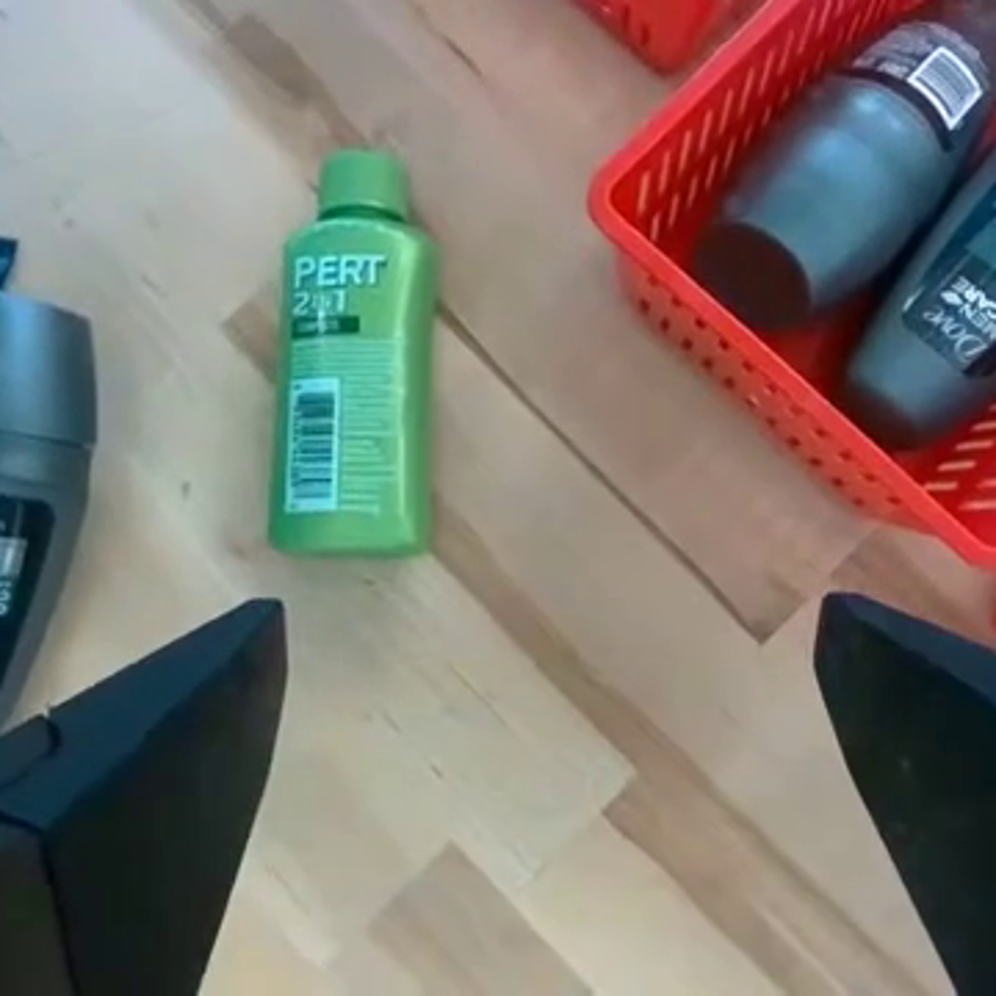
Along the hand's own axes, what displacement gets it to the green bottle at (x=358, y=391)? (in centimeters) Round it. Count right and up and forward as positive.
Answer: [-4, +1, +11]
